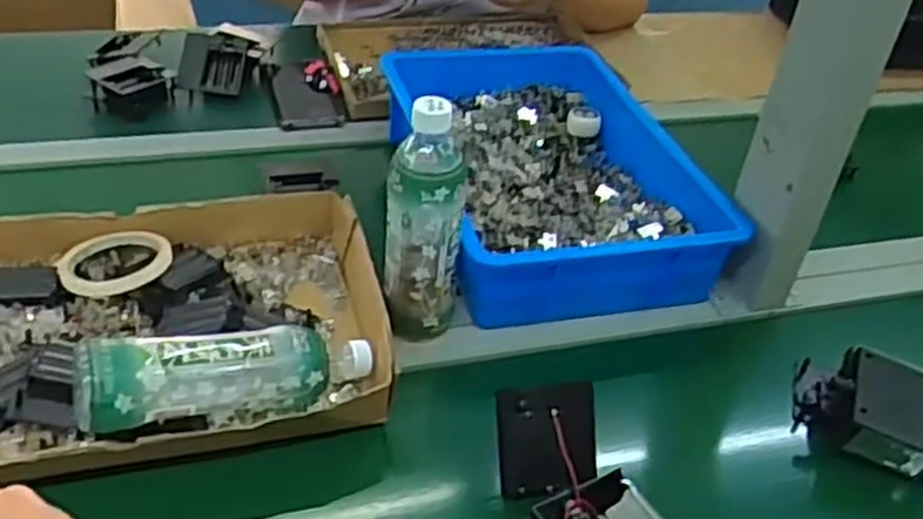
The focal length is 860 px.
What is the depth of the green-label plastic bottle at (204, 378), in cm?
64.7
